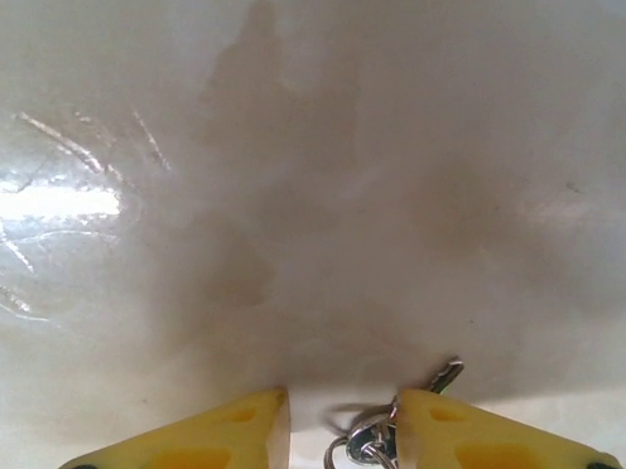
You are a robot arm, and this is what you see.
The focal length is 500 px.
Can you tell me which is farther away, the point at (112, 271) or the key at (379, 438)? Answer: the key at (379, 438)
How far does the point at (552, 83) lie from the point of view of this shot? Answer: 6.5 centimetres
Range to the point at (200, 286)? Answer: 7.8 centimetres
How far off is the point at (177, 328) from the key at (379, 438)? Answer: 4.6 centimetres
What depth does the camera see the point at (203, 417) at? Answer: 7.9 centimetres
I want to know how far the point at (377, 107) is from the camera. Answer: 6.6 centimetres
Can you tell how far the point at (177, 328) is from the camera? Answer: 8.1 centimetres
